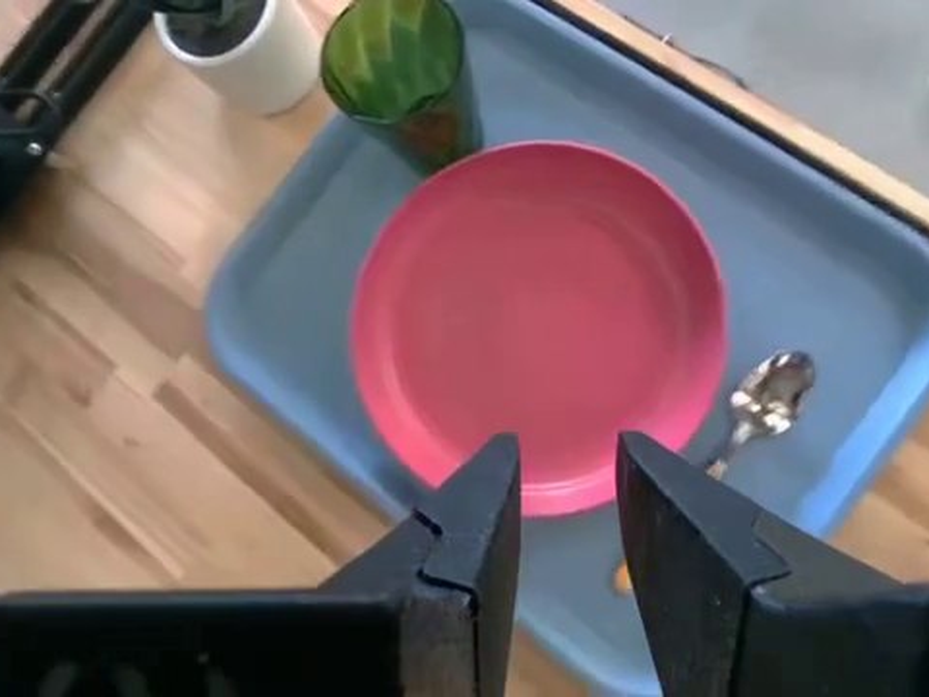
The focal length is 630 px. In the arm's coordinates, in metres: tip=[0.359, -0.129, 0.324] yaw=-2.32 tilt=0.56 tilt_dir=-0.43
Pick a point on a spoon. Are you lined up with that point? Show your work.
Spoon: at (767, 397)
Spot straight below the gripper: (623, 458)
Offset right in the picture ≈ 0.093 m
Offset up in the picture ≈ 0.038 m
Picture right, in the arm's axes = (cos(yaw), sin(yaw)) = (cos(-2.32), sin(-2.32)) = (-0.681, -0.732)
Picture up, in the arm's axes = (-sin(yaw), cos(yaw)) = (0.732, -0.681)
Move = offset right · picture right + offset up · picture up = 0.093 · (-0.681, -0.732) + 0.038 · (0.732, -0.681) = (-0.036, -0.094) m
Target = tip + move = (0.359, -0.129) + (-0.036, -0.094) = (0.323, -0.223) m
Distance to move = √((-0.036)² + (-0.094)²) = 0.101 m
Lined up (within 0.02 m)? 0.101 ≥ 0.02, so no
